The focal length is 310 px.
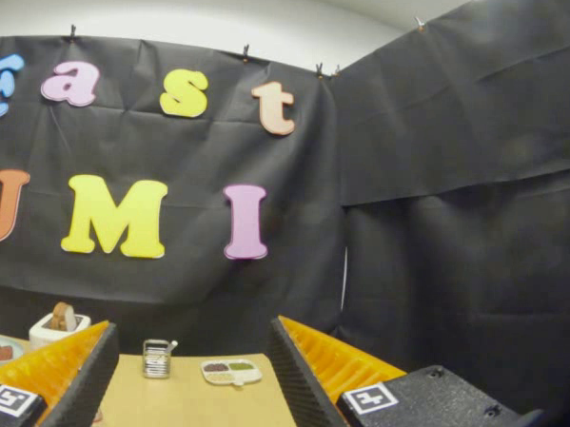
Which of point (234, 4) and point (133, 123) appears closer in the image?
point (133, 123)

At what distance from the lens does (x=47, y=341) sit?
0.469m

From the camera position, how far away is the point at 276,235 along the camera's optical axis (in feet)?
3.741

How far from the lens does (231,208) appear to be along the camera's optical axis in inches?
42.65

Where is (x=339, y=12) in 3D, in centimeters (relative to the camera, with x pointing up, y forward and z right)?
(167.3, 186.8, 55.2)

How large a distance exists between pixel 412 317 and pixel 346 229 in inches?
18.97

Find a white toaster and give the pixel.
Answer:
[57,325]

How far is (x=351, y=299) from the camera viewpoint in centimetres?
115.1

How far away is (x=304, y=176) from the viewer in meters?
1.252

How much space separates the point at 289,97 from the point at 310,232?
0.689 m

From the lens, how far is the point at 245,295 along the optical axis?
1042 mm

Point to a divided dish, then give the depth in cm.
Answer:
(231, 371), 73.9 cm

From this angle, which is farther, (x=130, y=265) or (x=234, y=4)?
(x=234, y=4)

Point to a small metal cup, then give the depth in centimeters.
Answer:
[156, 359], 67.5 centimeters

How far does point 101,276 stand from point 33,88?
942 mm

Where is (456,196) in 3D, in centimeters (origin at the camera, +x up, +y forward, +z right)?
(5.3, 86.2, 54.2)

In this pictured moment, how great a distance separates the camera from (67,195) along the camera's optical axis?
85.9cm

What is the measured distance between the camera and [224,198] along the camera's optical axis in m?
1.085

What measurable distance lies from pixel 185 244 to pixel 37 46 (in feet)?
4.235
